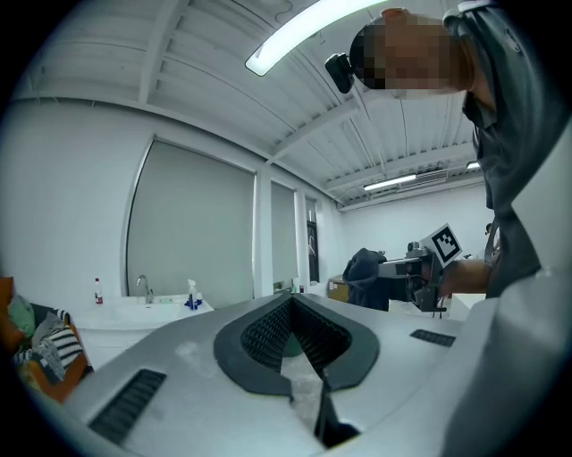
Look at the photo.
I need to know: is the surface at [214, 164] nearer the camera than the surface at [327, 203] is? yes
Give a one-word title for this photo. Workshop
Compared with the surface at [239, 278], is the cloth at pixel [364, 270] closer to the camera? yes
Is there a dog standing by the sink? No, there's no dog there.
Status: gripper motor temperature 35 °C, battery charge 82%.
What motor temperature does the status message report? The status message reports a gripper motor temperature of 35 °C.
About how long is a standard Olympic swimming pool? An Olympic swimming pool is 50 metres long.
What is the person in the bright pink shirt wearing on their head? The shirt is dark grey, not pink; there's a black device on the head.
